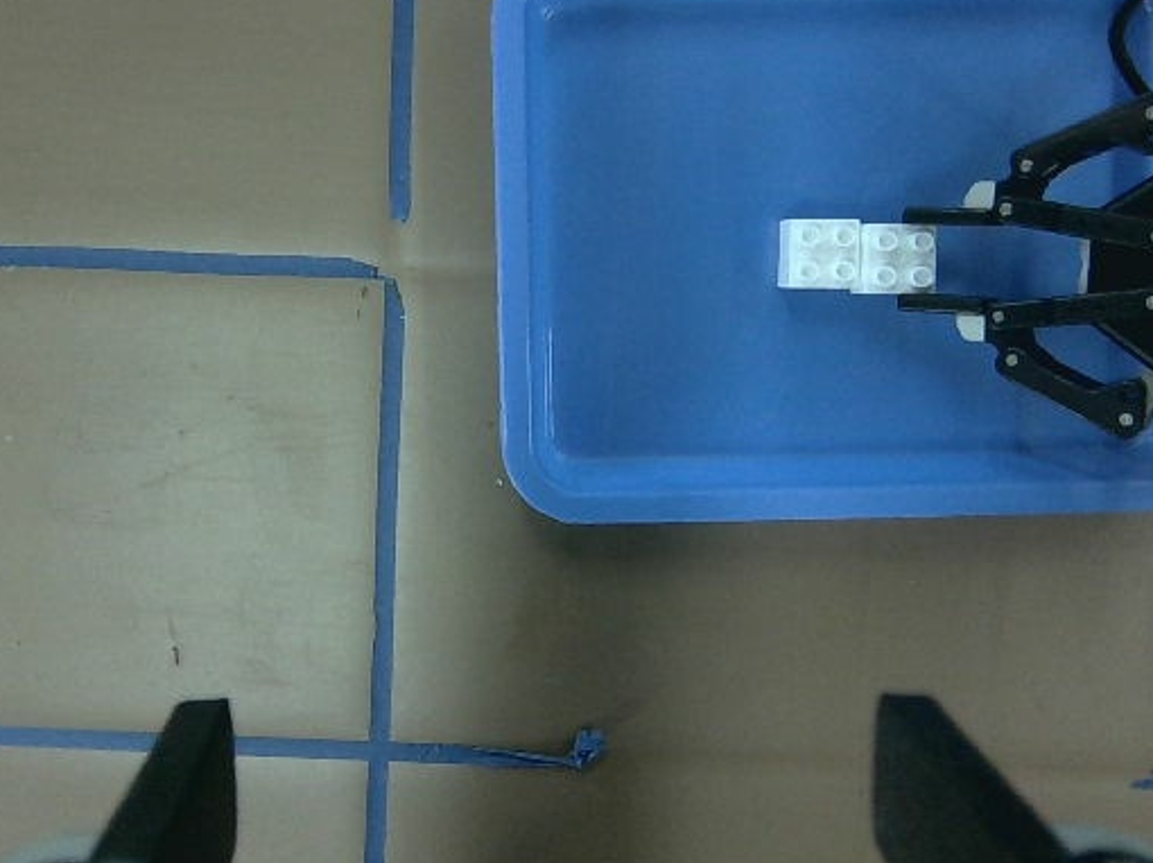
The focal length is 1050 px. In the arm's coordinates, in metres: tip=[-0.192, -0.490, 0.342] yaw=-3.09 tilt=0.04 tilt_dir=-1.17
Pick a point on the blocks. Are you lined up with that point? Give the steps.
Blocks: pixel (855, 258)
Spot straight below the gripper: (516, 411)
Gap right in the picture: about 0.157 m
Gap up in the picture: about 0.066 m
Picture right, in the arm's axes = (cos(yaw), sin(yaw)) = (cos(-3.09), sin(-3.09)) = (-0.999, -0.052)
Picture up, in the arm's axes = (-sin(yaw), cos(yaw)) = (0.052, -0.999)
Move = gap right * picture right + gap up * picture up = 0.157 * (-0.999, -0.052) + 0.066 * (0.052, -0.999) = (-0.153, -0.074) m
New position = tip + move = (-0.192, -0.490) + (-0.153, -0.074) = (-0.345, -0.564) m
Length of the move = sqrt((-0.153)^2 + (-0.074)^2) = 0.170 m
Lined up (within 0.02 m)? 0.170 >= 0.02, so no
